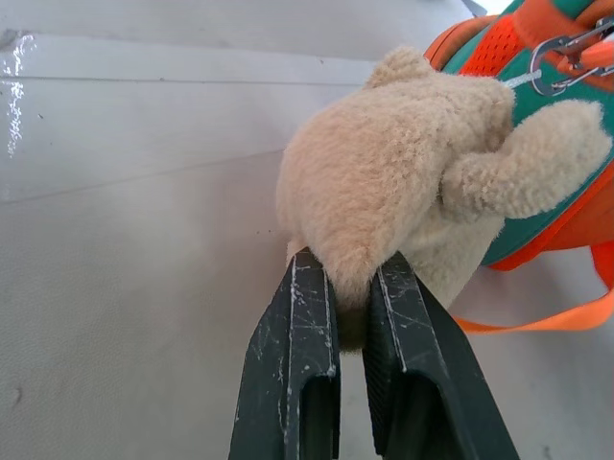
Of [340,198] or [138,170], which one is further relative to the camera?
[138,170]

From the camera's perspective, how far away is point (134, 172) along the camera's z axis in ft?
0.447

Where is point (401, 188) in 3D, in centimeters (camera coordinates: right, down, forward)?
(1.9, -0.9, 7.7)

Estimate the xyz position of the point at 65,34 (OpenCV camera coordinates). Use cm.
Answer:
(-9.8, -8.0, 15.2)

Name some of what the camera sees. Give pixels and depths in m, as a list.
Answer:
- plush toy (412, 183): 0.078 m

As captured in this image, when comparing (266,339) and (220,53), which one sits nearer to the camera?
(266,339)

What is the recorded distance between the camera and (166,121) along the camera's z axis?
0.157 metres

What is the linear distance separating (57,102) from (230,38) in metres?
0.113

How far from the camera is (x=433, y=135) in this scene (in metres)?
0.080

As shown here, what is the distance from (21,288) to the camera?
9.9 centimetres

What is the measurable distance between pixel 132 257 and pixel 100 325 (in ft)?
0.075

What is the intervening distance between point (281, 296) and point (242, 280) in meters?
0.069

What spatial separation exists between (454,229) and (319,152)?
1.46 inches

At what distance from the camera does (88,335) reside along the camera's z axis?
4.06 inches

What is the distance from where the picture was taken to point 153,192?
13.6 centimetres

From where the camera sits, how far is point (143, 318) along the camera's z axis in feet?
0.364

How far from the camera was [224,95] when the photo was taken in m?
0.185

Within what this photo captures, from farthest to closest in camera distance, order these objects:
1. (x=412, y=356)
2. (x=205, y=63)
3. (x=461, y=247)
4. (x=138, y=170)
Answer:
(x=205, y=63)
(x=138, y=170)
(x=461, y=247)
(x=412, y=356)
